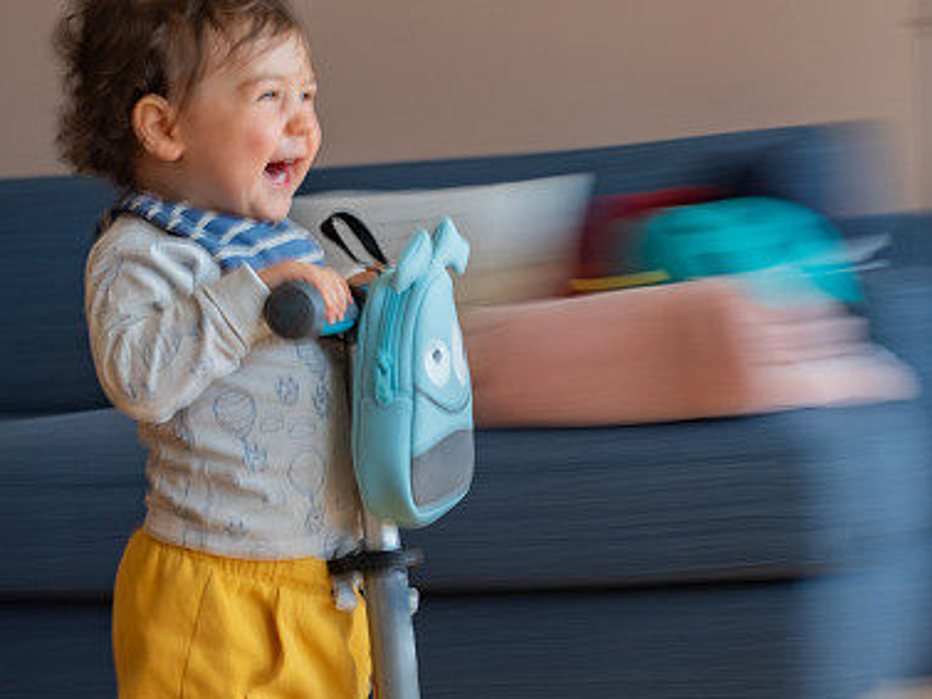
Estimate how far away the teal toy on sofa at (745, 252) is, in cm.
242.2
